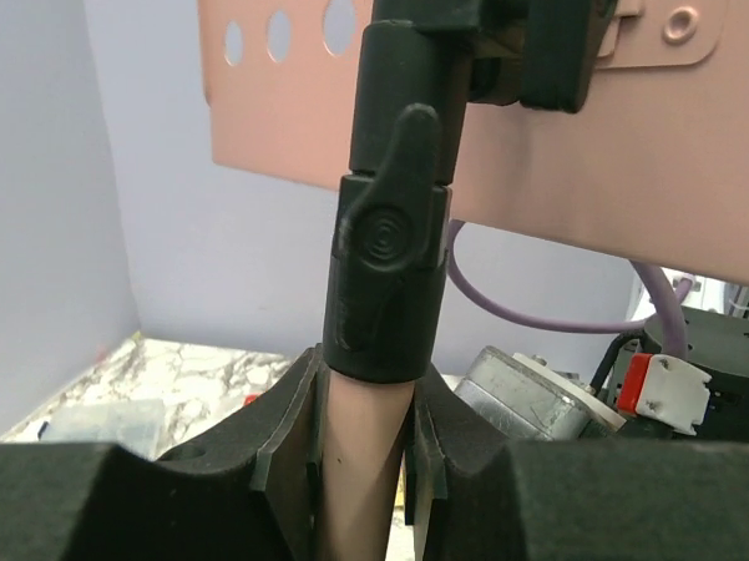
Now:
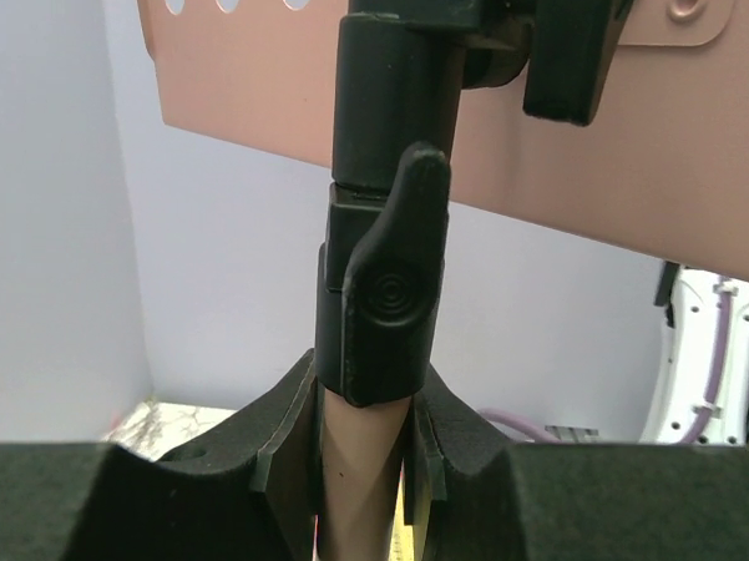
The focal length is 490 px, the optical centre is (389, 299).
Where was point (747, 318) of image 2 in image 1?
hidden
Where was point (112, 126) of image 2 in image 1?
[85, 53]
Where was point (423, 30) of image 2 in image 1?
moved
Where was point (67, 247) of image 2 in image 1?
[42, 177]
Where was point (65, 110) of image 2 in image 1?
[30, 30]
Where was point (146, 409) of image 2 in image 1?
[132, 345]
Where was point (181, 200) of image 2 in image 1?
[160, 133]
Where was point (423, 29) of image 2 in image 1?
moved
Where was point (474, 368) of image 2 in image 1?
[456, 309]
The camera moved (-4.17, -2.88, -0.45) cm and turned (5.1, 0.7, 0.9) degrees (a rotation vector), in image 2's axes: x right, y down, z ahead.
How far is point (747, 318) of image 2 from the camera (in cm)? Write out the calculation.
Same point in image 1: hidden, so can't triangulate
Estimated depth ≈ 35.2 cm
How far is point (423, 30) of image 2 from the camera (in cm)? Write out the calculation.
Same point in image 1: it moved, so can't triangulate
Estimated depth ≈ 7.2 cm
